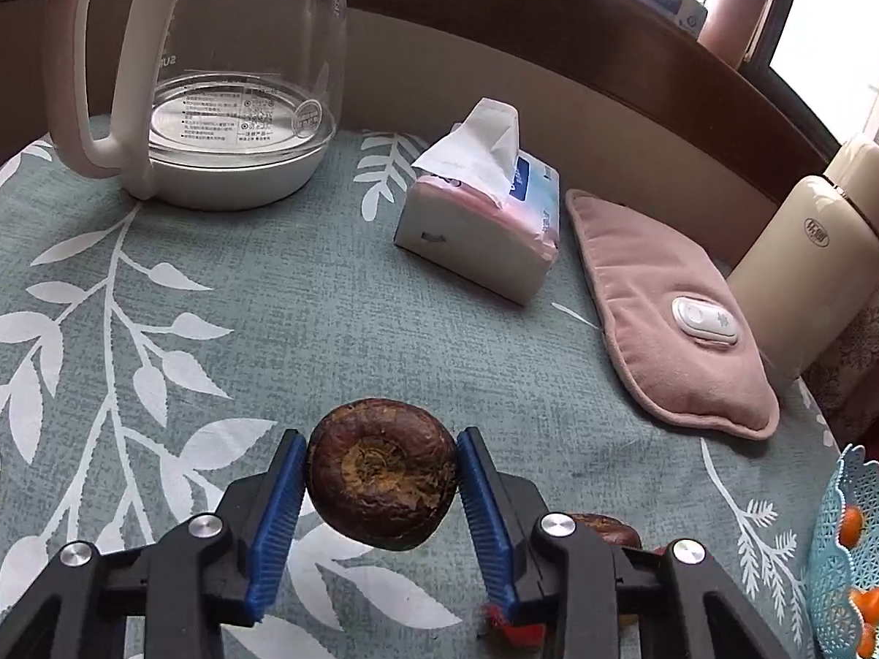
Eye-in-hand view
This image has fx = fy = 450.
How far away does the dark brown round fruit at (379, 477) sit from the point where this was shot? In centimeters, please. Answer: About 10.7 centimeters
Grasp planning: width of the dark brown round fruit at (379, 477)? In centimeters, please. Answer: About 3.9 centimeters
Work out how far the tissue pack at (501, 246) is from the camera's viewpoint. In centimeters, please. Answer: About 24.3 centimeters
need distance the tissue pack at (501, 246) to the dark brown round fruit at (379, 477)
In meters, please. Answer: About 0.172 meters
